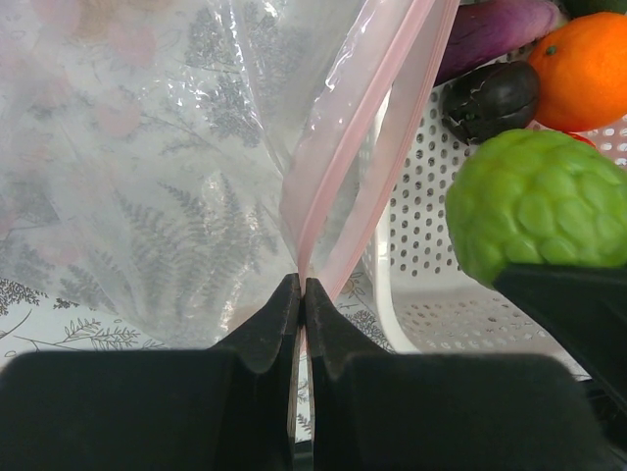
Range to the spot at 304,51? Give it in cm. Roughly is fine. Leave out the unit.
26
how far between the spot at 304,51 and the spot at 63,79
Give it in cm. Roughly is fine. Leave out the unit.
15
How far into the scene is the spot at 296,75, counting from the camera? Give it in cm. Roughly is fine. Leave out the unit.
26
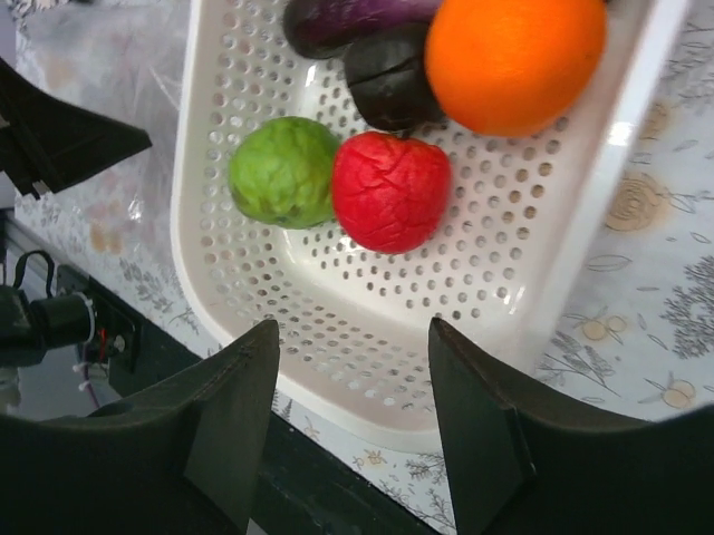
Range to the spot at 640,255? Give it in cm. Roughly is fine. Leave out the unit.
22
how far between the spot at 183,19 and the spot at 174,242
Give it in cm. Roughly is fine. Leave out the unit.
24
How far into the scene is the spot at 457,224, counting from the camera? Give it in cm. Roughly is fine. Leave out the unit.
26
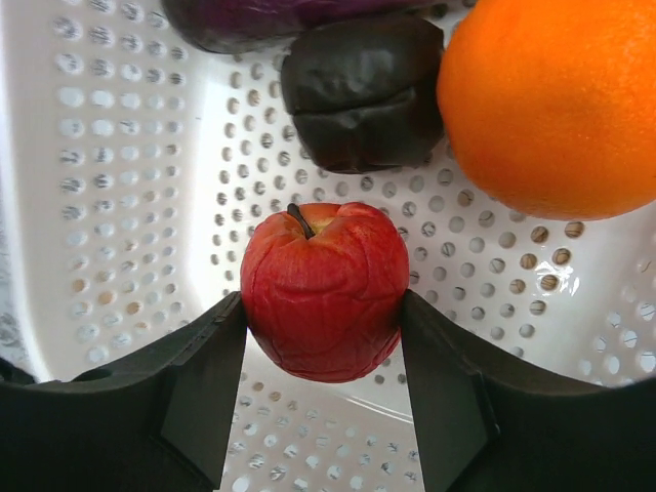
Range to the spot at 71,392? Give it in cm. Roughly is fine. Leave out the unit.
5
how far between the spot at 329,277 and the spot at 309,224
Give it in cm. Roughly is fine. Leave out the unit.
3
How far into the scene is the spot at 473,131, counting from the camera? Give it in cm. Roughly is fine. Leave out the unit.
10
